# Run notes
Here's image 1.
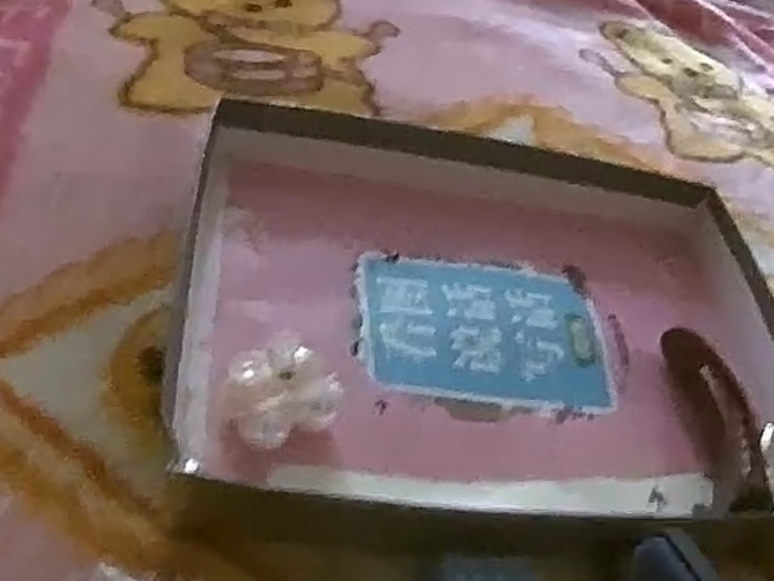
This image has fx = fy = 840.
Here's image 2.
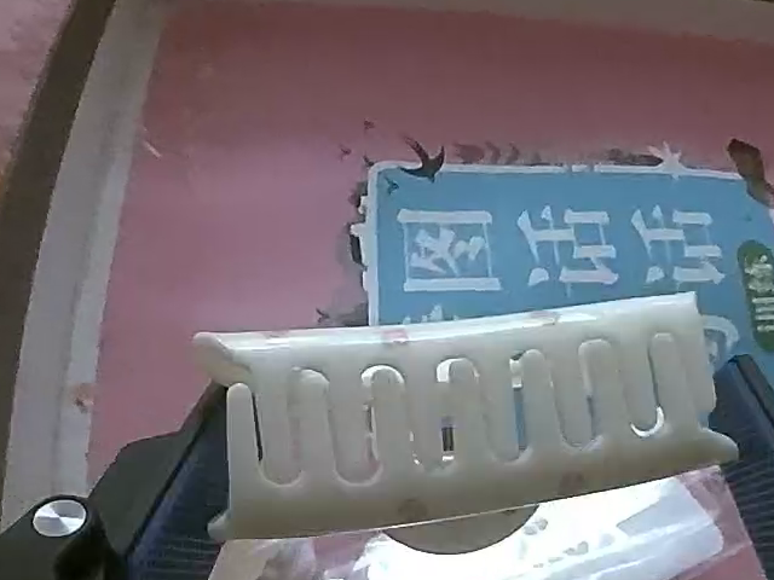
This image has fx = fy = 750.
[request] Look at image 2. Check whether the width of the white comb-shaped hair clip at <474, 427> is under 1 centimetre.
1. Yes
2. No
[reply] 2
